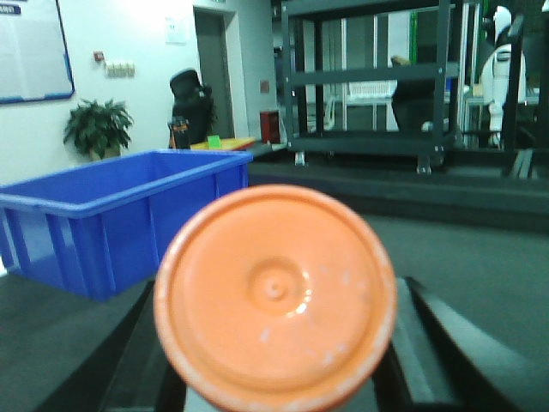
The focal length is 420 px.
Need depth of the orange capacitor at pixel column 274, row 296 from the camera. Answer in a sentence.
The distance from the camera to the orange capacitor at pixel column 274, row 296 is 94 mm.

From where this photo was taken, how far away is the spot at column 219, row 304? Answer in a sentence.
The spot at column 219, row 304 appears at a camera distance of 91 mm.

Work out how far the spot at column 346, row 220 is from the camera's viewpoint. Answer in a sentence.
The distance from the camera to the spot at column 346, row 220 is 102 mm.

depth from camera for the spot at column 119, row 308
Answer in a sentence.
The spot at column 119, row 308 lies at roughly 721 mm from the camera.

